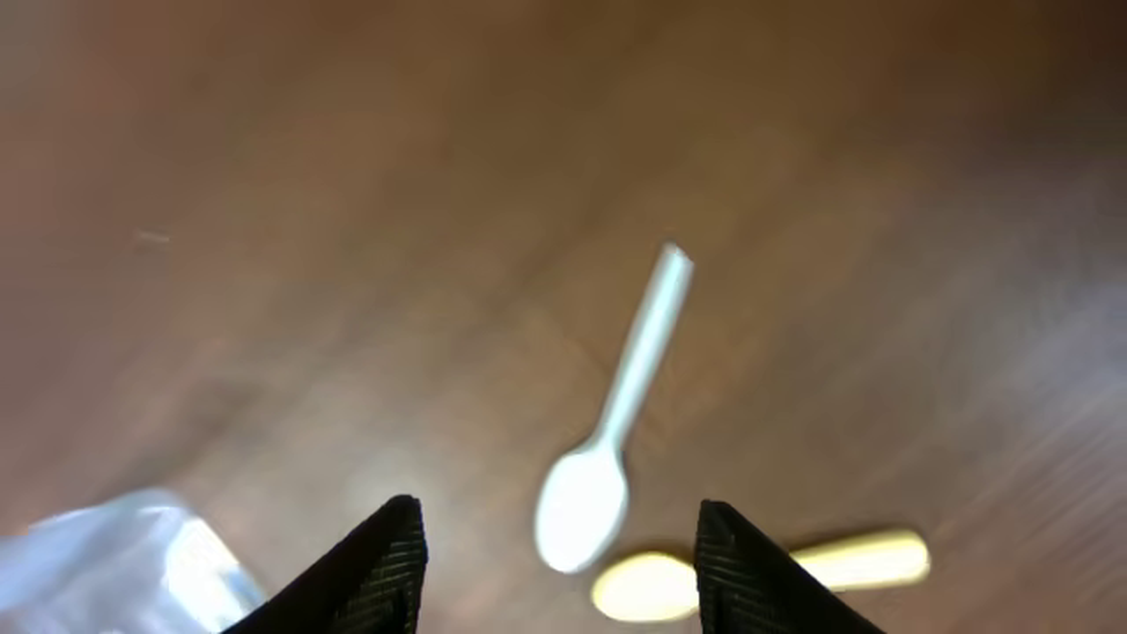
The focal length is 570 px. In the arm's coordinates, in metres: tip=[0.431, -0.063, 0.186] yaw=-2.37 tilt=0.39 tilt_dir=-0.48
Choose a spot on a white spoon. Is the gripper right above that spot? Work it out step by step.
White spoon: at (585, 495)
Going straight down, the gripper lands at: (609, 361)
Offset right in the picture ≈ -0.012 m
Offset up in the picture ≈ -0.069 m
Picture right, in the arm's axes = (cos(yaw), sin(yaw)) = (cos(-2.37), sin(-2.37)) = (-0.717, -0.697)
Picture up, in the arm's axes = (-sin(yaw), cos(yaw)) = (0.697, -0.717)
Move = offset right × picture right + offset up × picture up = -0.012 × (-0.717, -0.697) + (-0.069) × (0.697, -0.717) = (-0.039, 0.058) m
Target = tip + move = (0.431, -0.063) + (-0.039, 0.058) = (0.392, -0.005) m
Length of the move = √((-0.039)² + 0.058²) = 0.070 m
Lined up (within 0.02 m)? 0.070 ≥ 0.02, so no
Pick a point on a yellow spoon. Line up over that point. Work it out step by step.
Yellow spoon: at (643, 592)
Going straight down, the gripper lands at: (609, 361)
Offset right in the picture ≈ 0.019 m
Offset up in the picture ≈ -0.120 m
Picture right, in the arm's axes = (cos(yaw), sin(yaw)) = (cos(-2.37), sin(-2.37)) = (-0.717, -0.697)
Picture up, in the arm's axes = (-sin(yaw), cos(yaw)) = (0.697, -0.717)
Move = offset right × picture right + offset up × picture up = 0.019 × (-0.717, -0.697) + (-0.120) × (0.697, -0.717) = (-0.097, 0.073) m
Target = tip + move = (0.431, -0.063) + (-0.097, 0.073) = (0.334, 0.010) m
Length of the move = √((-0.097)² + 0.073²) = 0.121 m
Lined up before moving (within 0.02 m)? 0.121 ≥ 0.02, so no
